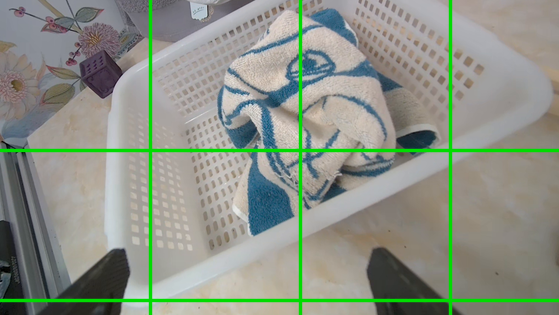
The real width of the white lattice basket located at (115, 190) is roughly thirty-five centimetres.
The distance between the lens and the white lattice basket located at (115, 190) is twenty-three centimetres.
